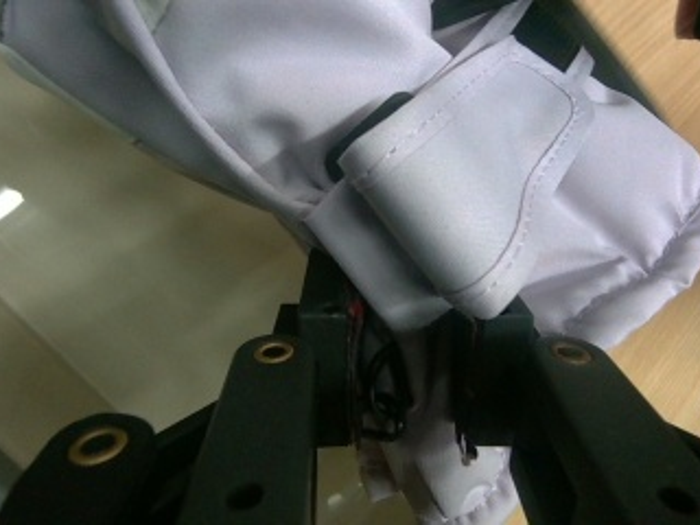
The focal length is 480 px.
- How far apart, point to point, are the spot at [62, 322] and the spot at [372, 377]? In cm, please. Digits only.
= 12.6
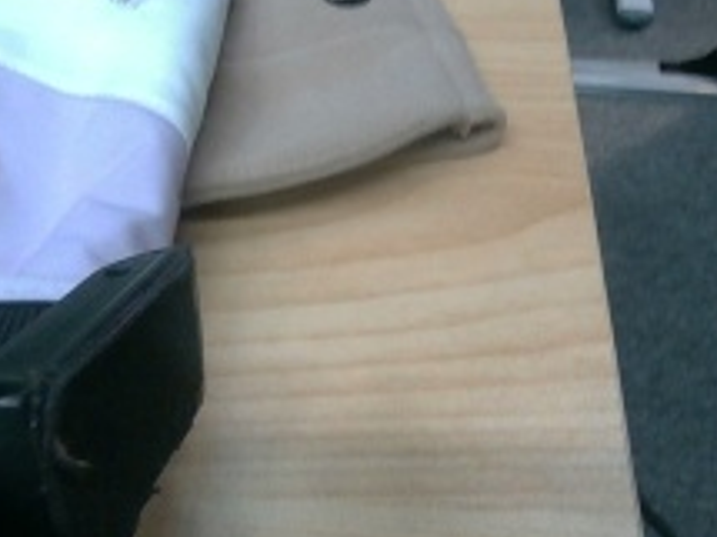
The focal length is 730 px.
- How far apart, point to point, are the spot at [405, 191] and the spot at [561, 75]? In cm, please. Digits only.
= 6.9
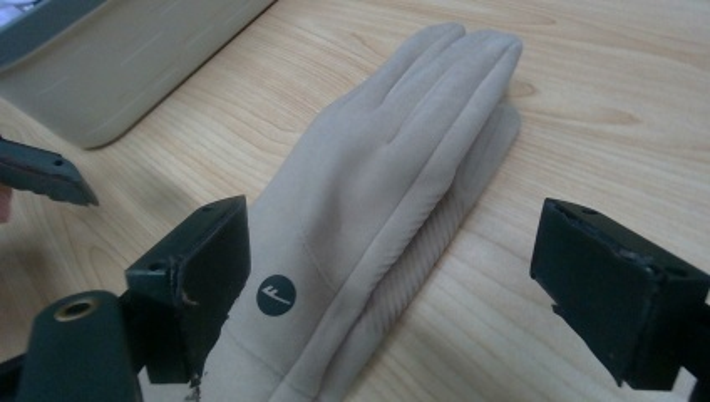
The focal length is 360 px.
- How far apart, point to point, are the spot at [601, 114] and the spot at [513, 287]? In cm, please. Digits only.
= 10.7
